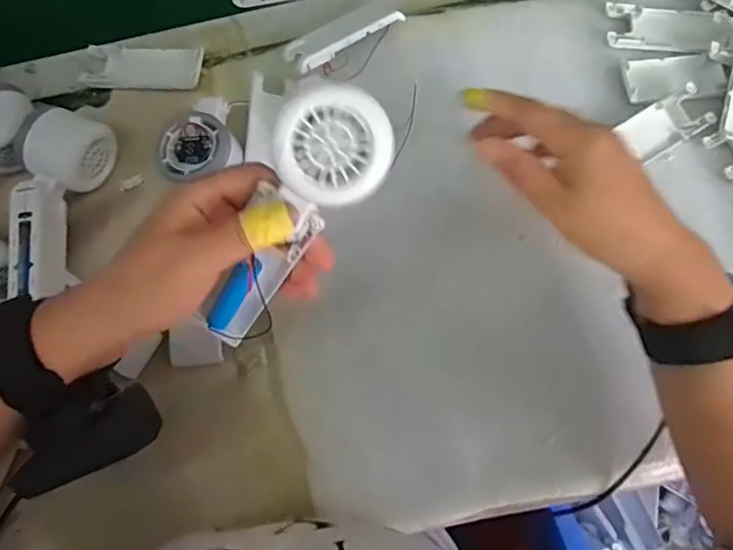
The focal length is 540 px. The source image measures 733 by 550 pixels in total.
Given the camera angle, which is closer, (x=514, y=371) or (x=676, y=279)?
(x=676, y=279)

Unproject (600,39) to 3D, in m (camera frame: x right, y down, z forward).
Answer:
(0.204, -0.206, 0.456)

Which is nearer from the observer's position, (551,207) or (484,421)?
(551,207)

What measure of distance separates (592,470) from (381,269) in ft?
0.680

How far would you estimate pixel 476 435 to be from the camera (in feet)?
1.396

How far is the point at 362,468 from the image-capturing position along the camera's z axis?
16.50 inches

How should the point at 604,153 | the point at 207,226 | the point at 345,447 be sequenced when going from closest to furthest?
the point at 207,226 → the point at 604,153 → the point at 345,447

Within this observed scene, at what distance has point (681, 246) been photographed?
0.298m

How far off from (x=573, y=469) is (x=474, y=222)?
7.50 inches

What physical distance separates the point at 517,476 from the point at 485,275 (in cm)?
14.5

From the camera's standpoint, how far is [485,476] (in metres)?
0.420

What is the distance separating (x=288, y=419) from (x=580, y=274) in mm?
244

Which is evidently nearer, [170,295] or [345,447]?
[170,295]

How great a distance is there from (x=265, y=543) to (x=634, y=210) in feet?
0.888

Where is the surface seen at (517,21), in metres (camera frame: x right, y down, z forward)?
(0.133, -0.224, 0.458)

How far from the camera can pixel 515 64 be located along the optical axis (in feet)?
1.484

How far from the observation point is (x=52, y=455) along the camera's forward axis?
28.1cm

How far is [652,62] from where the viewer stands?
44.8 centimetres

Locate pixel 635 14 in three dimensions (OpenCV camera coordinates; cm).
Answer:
(23.6, -22.8, 45.6)

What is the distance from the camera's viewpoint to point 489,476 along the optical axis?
1.377 feet

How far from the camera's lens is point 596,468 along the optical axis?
0.416m

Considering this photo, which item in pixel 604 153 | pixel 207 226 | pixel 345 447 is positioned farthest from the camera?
pixel 345 447

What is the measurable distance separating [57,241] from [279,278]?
206mm
